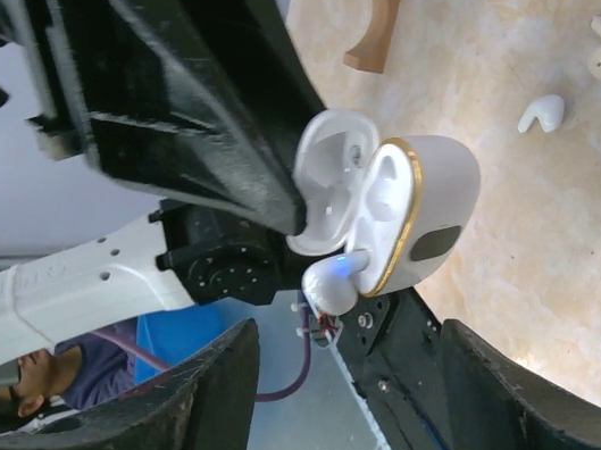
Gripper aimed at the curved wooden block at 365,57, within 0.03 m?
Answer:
no
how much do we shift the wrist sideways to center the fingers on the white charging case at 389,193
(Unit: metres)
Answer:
0.011 m right
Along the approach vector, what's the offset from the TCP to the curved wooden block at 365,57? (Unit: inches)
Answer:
around 11.2 in
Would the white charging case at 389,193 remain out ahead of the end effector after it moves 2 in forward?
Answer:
no
